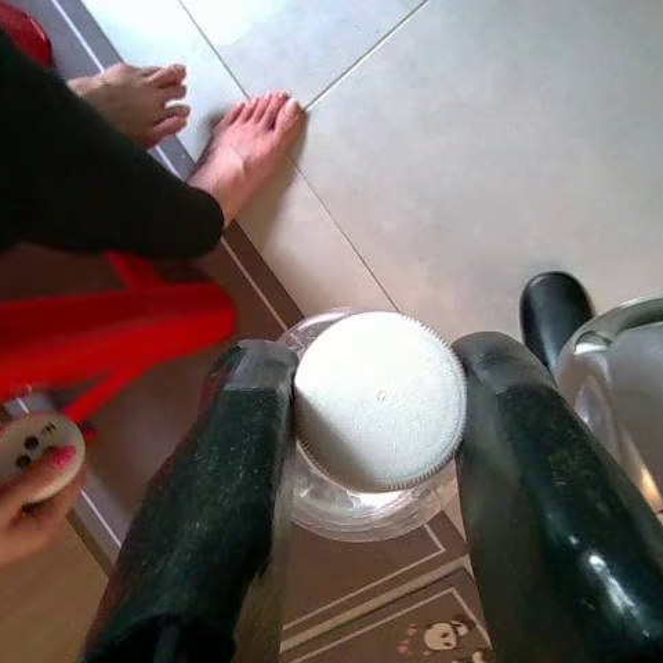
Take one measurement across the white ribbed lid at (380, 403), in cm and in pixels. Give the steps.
Real size ≈ 2.7 cm
Edge pixels: (377, 312), (383, 489)
Size in the image = √((383 − 377)² + (489 − 312)²) = 177 px
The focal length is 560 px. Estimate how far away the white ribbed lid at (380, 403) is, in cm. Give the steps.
Depth = focal length × real size ÷ size in the image = 560 × 2.7 ÷ 177 = 8.5 cm
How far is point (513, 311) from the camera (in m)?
0.623
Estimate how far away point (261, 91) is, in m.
0.656
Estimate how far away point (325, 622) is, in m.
0.776
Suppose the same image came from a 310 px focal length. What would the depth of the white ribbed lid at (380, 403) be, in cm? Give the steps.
Depth = focal length × real size ÷ size in the image = 310 × 2.7 ÷ 177 = 4.7 cm
